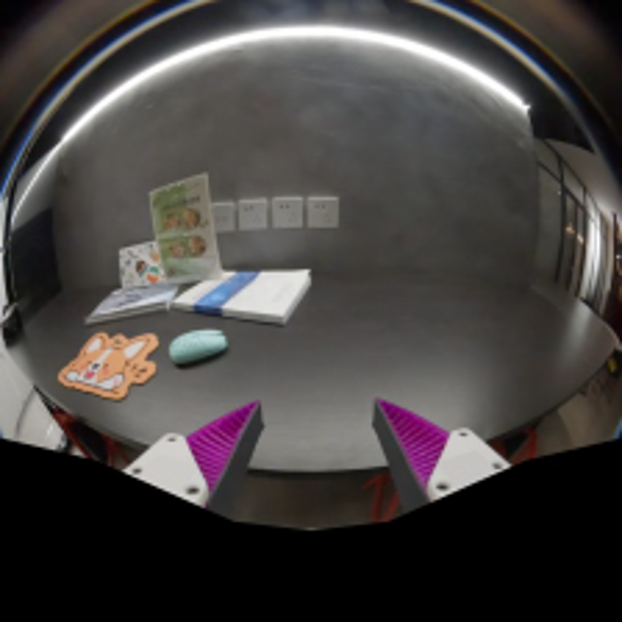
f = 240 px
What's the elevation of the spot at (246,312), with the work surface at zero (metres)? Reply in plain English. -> Its height is 0.018 metres.
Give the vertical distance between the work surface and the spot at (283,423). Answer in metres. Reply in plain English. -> Its height is 0.000 metres.
